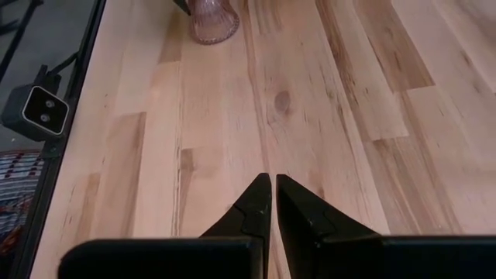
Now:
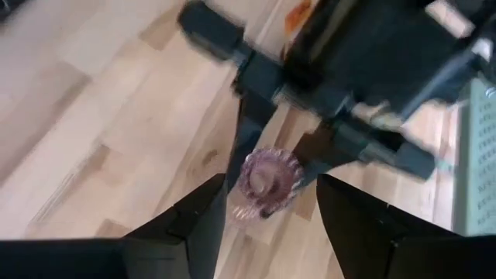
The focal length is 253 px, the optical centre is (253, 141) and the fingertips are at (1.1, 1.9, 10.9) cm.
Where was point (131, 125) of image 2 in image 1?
[195, 122]
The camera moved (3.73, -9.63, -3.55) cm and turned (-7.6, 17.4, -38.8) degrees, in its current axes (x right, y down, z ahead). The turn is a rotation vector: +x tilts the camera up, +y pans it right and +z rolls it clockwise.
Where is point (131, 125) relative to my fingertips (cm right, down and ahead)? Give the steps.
Same point in image 1: (195, 122)
Lens distortion: small
With the camera's turn undone = (195, 122) rotated by (7.6, -17.4, 38.8) degrees = (150, 21)
Disparity in y = 21 - 125 = -104 px
Pixels from centre = 21 - 141 = -120 px
Depth = (focal length × move down - pixels from centre × move ahead) / disparity = (253 × (-9.63) - (-120) × (-3.55)) / (-104) = (-2436.39 - 426) / (-104) = -2862.39 / (-104) = 27.5 cm
Right of the camera ≈ -13.5 cm
Down from the camera ≈ -1.8 cm
Offset = (right, down, depth) - fingertips = (-13.5, -1.8, 27.5) - (1.1, 1.9, 10.9) = (-14.6, -3.7, 16.6) cm
Would closing now pinch that exact spot? no
